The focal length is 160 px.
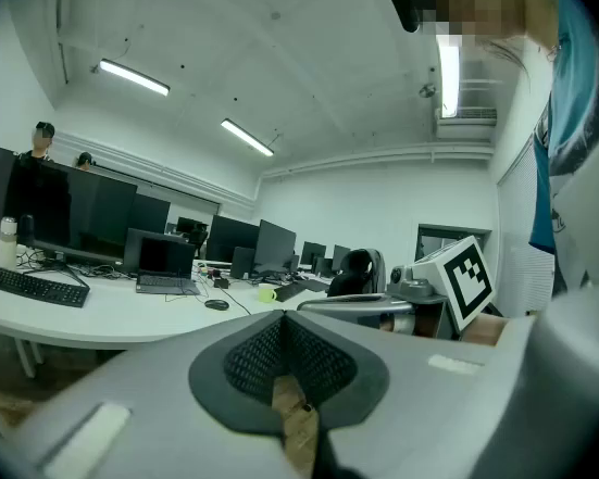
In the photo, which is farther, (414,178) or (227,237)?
(414,178)

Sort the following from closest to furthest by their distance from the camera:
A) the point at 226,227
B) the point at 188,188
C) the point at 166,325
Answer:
1. the point at 166,325
2. the point at 226,227
3. the point at 188,188

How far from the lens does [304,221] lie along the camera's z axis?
3436 mm

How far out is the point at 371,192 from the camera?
9.239ft

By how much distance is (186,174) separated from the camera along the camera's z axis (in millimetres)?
2693

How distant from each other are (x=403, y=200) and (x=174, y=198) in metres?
4.60

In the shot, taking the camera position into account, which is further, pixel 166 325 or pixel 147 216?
pixel 147 216

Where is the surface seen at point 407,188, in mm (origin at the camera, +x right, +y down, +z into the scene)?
(1847, -849, 2496)

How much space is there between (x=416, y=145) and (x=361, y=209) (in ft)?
4.77

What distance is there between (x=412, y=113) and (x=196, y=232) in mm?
4270

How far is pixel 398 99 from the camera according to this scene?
180.1 centimetres

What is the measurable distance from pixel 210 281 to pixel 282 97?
2870 mm

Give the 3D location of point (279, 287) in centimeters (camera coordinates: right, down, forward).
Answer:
(-14.2, 35.9, 119.1)

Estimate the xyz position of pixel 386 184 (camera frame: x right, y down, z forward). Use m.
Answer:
(1.562, -0.971, 2.690)

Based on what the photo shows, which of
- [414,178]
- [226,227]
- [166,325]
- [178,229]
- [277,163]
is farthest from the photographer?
[277,163]

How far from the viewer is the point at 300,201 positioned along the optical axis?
3578 millimetres

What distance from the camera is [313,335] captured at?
0.08m

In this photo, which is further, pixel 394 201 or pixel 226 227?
pixel 394 201

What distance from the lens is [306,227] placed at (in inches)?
133.44

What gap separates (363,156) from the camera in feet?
8.91

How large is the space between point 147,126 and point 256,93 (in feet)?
7.21

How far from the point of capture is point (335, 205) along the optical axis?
314.2 cm

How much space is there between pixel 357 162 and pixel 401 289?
126.55 inches
